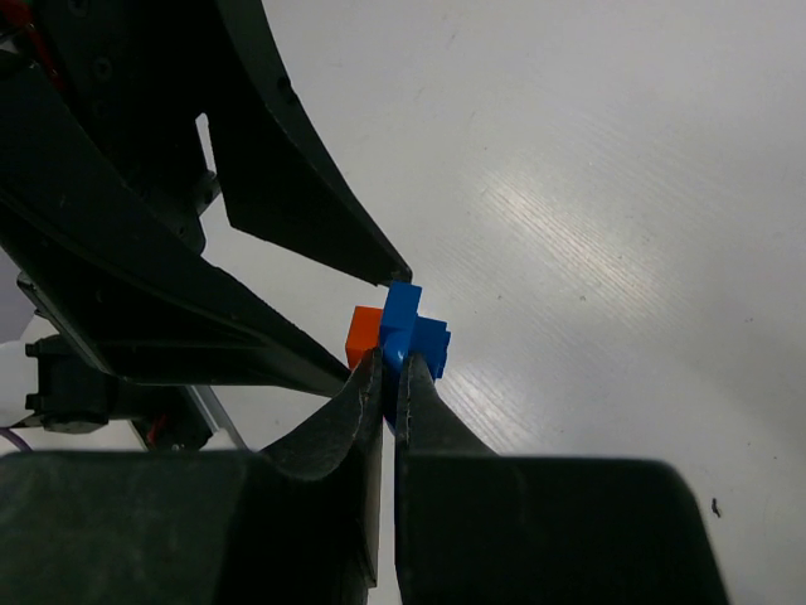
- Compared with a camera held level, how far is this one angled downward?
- 59 deg
